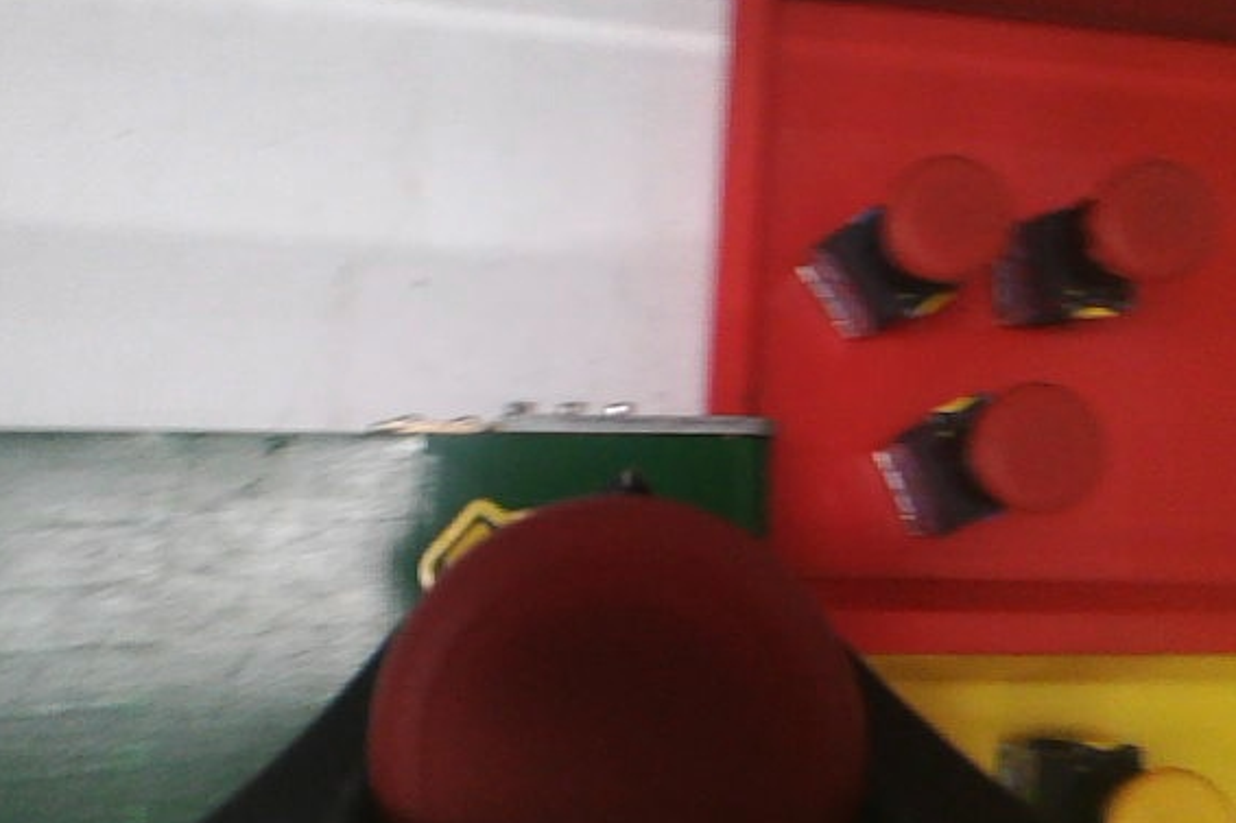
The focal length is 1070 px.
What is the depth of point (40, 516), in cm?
27.1
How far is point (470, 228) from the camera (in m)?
0.369
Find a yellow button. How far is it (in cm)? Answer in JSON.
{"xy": [1167, 821], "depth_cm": 29.2}
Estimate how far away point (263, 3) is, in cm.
37.3
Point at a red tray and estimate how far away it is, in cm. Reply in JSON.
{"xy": [885, 51], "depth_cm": 40.2}
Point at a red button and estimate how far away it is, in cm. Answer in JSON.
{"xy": [1036, 439], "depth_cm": 30.2}
